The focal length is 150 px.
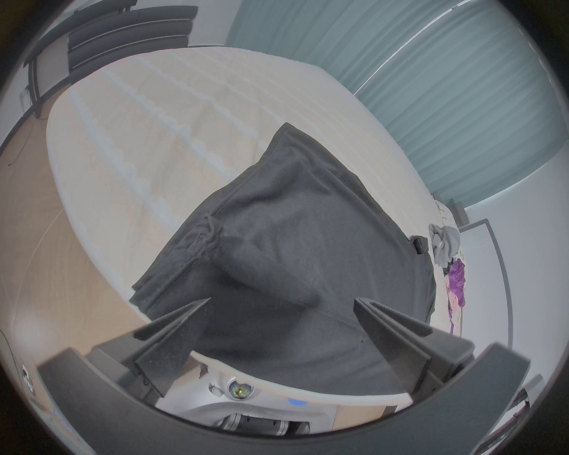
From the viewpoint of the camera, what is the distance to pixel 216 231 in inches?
5.01

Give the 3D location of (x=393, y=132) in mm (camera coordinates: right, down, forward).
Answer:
(1012, -881, 1095)

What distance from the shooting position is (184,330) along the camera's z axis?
0.199 ft

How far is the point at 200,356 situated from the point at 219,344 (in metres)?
0.02

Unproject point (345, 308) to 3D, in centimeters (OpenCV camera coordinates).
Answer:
(7.4, 9.7, 16.2)

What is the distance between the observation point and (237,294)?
11.6 cm

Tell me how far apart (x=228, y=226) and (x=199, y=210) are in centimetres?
3.0

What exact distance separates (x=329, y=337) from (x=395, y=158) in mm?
810

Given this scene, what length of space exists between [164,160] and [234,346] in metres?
0.19

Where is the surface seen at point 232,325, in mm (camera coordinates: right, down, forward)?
(-41, 78, 106)

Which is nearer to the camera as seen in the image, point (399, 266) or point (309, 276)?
point (309, 276)

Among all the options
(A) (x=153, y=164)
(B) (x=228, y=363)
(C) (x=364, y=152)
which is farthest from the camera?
(C) (x=364, y=152)

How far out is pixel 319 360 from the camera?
0.12m

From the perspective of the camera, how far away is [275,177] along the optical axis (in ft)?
0.58

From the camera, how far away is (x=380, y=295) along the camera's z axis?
204mm

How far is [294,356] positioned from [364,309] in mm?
91

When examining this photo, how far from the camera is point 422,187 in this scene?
790 millimetres

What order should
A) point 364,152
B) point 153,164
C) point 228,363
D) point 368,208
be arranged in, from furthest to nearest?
point 364,152
point 368,208
point 153,164
point 228,363

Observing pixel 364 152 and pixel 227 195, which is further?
pixel 364 152

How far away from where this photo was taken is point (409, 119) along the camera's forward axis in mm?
931

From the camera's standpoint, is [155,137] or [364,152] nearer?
[155,137]

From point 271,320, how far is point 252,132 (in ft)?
0.75

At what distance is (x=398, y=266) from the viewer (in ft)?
0.84
